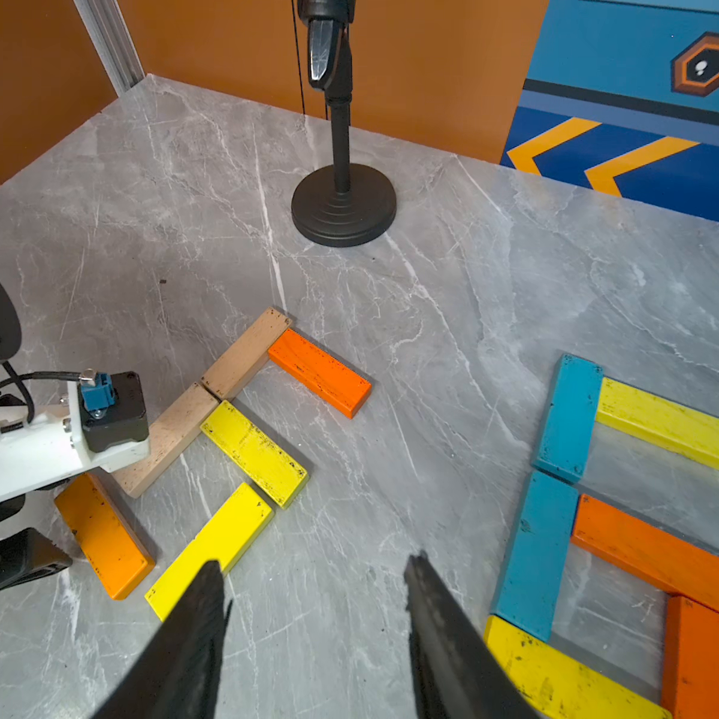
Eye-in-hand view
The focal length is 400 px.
> Side offset from my fingertips to the longer-looking yellow block located at 227,535? Reply in plain English.
The lateral move that lines the hand up with the longer-looking yellow block located at 227,535 is 0.063 m left.
> How far sideways must you move the gripper to be aligned with the orange bar located at 702,687? Reply in plain English.
To line the gripper up with the orange bar located at 702,687, it needs to move 0.202 m right.
> Robot, how far forward along the approach axis is the longer-looking yellow block located at 227,535 from your fingertips? Reply in plain English.
The longer-looking yellow block located at 227,535 lies ahead of the gripper tips, along the gripper axis, by 0.132 m.
